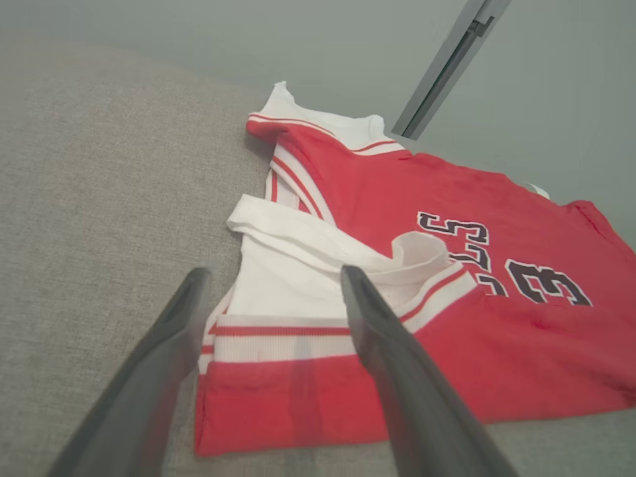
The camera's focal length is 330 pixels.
[INFO] the garment at column 455, row 317 depth: 0.19 m
[INFO] farther one between the surface at column 186, row 130 and the surface at column 45, row 182: the surface at column 186, row 130
[INFO] the surface at column 222, row 40 z-depth: 0.53 m
[INFO] the surface at column 324, row 444 distance from lens: 0.13 m
[INFO] closer: the surface at column 509, row 273 or the surface at column 470, row 145: the surface at column 509, row 273
